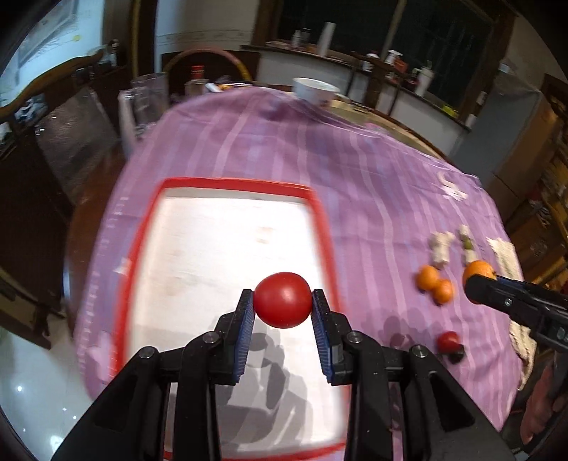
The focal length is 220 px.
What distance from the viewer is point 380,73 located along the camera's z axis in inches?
40.97

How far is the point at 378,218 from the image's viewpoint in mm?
310

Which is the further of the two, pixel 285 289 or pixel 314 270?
pixel 314 270

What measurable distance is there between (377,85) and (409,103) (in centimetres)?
32.9

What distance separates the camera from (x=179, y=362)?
0.066 m

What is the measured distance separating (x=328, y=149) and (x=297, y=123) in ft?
0.326

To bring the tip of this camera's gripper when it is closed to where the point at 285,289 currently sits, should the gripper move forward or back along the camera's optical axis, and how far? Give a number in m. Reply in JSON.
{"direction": "back", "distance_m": 0.021}

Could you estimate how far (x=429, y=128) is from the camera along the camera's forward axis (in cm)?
131.9

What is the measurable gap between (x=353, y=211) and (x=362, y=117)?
1.648 ft

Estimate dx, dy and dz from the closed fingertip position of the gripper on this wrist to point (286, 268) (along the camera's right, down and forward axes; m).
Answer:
(0.004, -0.002, 0.106)

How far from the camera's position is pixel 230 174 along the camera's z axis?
0.970ft

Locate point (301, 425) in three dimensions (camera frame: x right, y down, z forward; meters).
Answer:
(0.017, 0.169, 0.142)

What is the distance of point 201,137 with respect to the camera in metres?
0.301

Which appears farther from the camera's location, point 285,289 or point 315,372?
point 315,372

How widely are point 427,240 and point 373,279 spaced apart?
156 millimetres

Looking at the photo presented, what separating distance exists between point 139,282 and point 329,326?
0.196 metres

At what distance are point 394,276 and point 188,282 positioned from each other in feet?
0.813

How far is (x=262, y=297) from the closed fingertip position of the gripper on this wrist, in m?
0.023

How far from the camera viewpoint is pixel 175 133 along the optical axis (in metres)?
0.290

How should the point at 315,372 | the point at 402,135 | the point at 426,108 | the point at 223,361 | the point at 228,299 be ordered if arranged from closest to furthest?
the point at 223,361, the point at 315,372, the point at 228,299, the point at 402,135, the point at 426,108

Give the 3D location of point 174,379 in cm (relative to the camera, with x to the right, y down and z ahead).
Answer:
(-4.1, 5.4, 6.3)

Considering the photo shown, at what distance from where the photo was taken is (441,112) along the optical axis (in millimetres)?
1182

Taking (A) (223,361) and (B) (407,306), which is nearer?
(A) (223,361)

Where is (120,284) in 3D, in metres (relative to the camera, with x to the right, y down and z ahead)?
(-0.177, 0.050, 0.186)

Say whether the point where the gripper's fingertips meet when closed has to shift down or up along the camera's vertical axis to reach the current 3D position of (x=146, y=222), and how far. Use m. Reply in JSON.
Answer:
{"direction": "up", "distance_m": 0.053}

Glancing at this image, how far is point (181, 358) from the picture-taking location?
6.5 centimetres

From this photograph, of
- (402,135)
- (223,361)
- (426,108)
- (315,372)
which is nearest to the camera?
(223,361)
